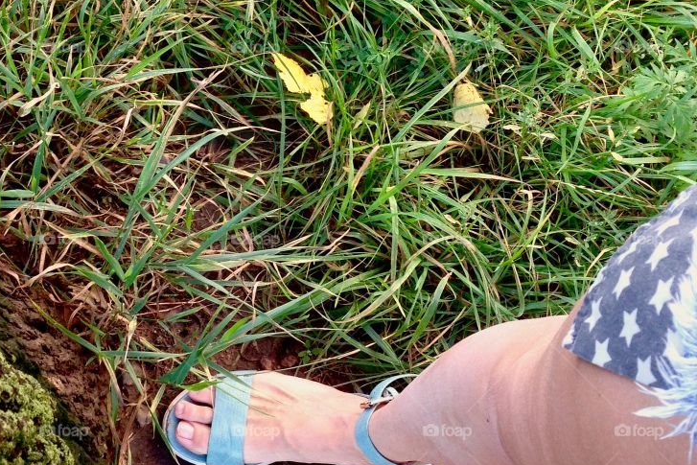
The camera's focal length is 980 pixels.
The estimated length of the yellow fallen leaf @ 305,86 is 7.5 centimetres.
